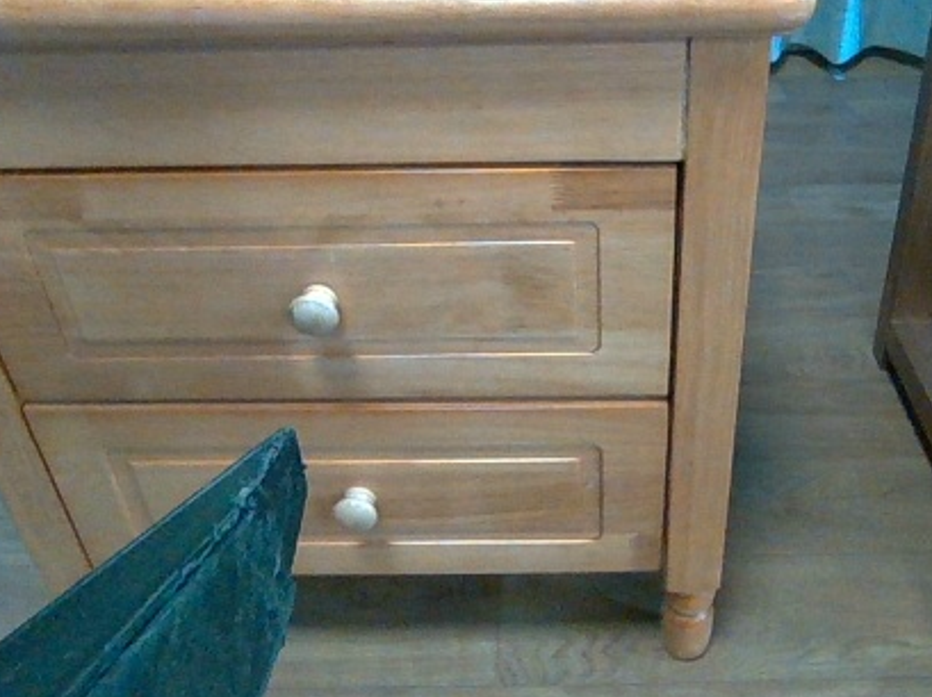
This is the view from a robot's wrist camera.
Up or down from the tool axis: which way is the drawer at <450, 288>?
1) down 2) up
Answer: 1) down
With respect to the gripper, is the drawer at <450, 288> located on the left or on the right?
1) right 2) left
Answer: 2) left
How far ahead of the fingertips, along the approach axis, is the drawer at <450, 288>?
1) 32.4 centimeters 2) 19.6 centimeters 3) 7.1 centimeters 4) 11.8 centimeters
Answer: 1) 32.4 centimeters
